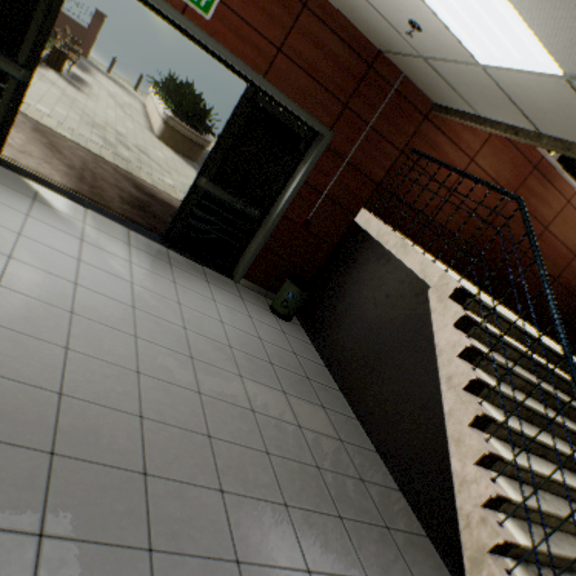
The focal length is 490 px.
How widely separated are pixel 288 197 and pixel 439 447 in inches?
144

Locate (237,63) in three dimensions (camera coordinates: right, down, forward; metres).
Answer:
(-0.52, -2.37, 5.71)

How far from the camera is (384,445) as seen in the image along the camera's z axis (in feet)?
15.8

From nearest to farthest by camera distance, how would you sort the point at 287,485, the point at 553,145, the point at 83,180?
the point at 287,485 < the point at 553,145 < the point at 83,180

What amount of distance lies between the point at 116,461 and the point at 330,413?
2619mm

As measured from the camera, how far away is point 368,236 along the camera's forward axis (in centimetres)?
665

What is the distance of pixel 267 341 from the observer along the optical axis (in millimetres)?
5595

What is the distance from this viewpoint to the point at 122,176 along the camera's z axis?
26.5 ft

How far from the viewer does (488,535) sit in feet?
11.3

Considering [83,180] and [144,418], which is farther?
[83,180]

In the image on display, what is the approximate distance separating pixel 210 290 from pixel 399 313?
2240mm

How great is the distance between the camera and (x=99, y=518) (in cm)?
228

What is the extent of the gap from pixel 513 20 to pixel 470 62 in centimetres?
116

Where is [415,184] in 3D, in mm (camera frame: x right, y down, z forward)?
(1764, -1379, 6954)

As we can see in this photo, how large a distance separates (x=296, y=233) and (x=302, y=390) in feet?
8.29

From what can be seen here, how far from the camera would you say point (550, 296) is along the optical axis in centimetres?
406

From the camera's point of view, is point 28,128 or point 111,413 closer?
point 111,413

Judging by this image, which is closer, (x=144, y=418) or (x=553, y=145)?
(x=144, y=418)

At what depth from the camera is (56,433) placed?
261 cm

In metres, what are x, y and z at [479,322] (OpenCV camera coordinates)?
(1.87, 0.36, 4.71)

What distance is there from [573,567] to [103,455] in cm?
408

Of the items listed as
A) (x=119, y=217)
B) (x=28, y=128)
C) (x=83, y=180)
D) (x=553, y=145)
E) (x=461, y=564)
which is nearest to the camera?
(x=461, y=564)

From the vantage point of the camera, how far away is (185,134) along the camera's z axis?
17.6 m
